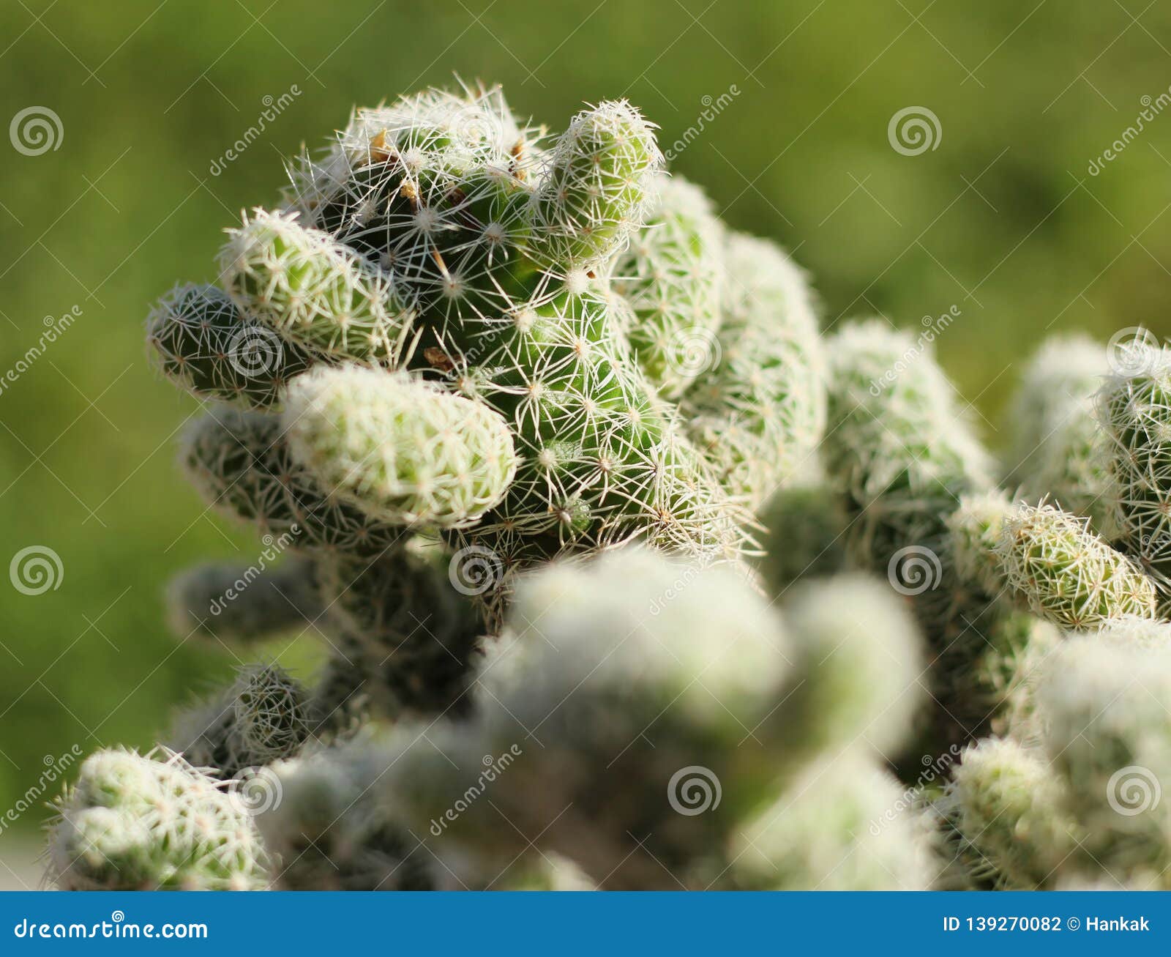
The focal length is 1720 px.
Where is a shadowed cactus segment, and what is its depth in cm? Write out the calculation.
Pixel: (1063, 430)
Edges: (1057, 336), (1068, 509)
Apparent size = √((1068 − 1057)² + (509 − 336)²) = 173 px
True size ≈ 1.7 cm
Distance from the camera = focal length × true size / apparent size = 1720 × 1.7 / 173 = 16.9 cm
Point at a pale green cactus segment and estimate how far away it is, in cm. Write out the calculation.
Pixel: (761, 374)
Edges: (754, 507), (766, 240)
Apparent size = √((766 − 754)² + (507 − 240)²) = 267 px
True size ≈ 2.5 cm
Distance from the camera = focal length × true size / apparent size = 1720 × 2.5 / 267 = 16.1 cm
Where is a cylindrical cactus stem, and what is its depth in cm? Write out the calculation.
Pixel: (905, 472)
Edges: (866, 322), (962, 664)
Apparent size = √((962 − 866)² + (664 − 322)²) = 355 px
True size ≈ 3.4 cm
Distance from the camera = focal length × true size / apparent size = 1720 × 3.4 / 355 = 16.5 cm
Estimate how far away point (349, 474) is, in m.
0.122
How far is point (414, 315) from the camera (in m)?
0.136
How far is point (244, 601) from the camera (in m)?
0.166
